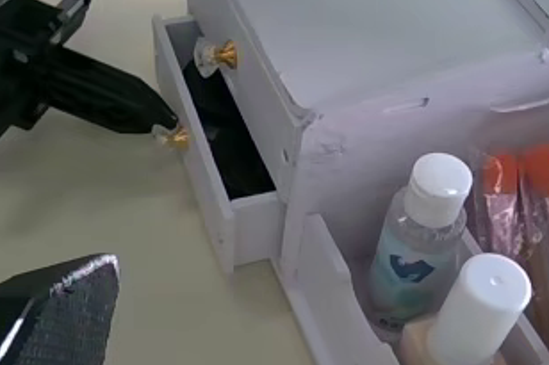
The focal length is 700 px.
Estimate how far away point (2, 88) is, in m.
0.360
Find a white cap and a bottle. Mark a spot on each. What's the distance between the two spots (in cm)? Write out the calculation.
White cap: pixel (439, 182), depth: about 28.4 cm
Bottle: pixel (416, 262), depth: about 30.5 cm
Offset across the image: about 3.4 cm
Depth offset = 30.5 - 28.4 = 2.1 cm
Total distance = sqrt(offset across the image^2 + depth offset^2) = sqrt(3.4^2 + 2.1^2) = 4.0 cm
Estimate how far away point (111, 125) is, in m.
0.386
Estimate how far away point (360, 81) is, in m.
0.293
